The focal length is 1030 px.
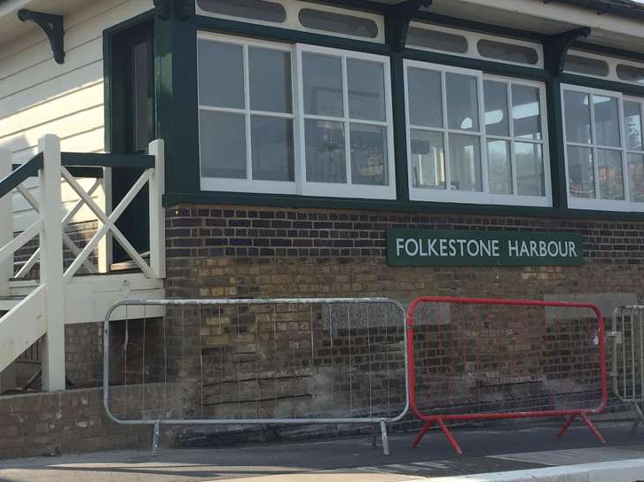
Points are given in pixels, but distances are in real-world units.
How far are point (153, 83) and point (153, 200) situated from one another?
3.36 feet

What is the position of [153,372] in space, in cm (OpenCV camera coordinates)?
(-140, 109, 857)

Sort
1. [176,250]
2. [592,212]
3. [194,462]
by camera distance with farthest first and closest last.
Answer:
[592,212]
[176,250]
[194,462]

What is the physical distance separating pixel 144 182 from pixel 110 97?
4.17 feet

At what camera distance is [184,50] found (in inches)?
334

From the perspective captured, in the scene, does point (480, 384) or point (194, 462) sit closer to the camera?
point (194, 462)

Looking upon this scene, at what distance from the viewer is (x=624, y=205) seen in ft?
41.2

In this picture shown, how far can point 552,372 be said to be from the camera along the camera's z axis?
1118 cm

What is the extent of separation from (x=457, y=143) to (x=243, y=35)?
2.91 meters

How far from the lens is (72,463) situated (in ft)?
22.4

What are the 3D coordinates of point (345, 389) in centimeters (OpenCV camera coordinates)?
(20, 130, 922)

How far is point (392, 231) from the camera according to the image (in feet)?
32.1

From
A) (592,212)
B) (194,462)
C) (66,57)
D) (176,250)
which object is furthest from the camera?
(592,212)

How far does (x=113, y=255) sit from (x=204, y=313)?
4.12 ft

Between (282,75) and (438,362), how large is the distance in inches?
123

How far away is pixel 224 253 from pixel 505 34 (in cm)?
455

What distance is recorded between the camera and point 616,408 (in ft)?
38.8

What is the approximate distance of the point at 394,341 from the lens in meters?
9.55

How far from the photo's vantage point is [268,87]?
30.2ft

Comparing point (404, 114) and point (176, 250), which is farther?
point (404, 114)

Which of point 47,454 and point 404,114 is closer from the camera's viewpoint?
point 47,454

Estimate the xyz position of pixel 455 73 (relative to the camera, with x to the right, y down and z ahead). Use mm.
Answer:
(1381, -1751, 10806)

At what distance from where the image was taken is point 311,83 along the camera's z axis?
9.52m
